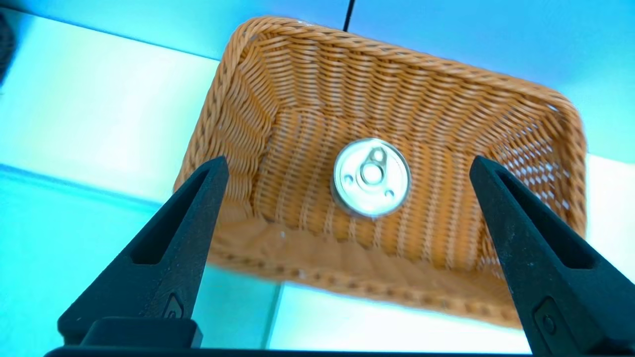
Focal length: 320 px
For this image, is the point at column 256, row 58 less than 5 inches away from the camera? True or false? False
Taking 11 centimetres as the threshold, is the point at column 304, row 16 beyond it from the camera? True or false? True
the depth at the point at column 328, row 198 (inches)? 12.1 inches
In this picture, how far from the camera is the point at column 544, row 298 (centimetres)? 7.4 centimetres
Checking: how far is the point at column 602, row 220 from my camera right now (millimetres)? 335 millimetres
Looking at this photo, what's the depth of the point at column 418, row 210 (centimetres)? 31.2 centimetres
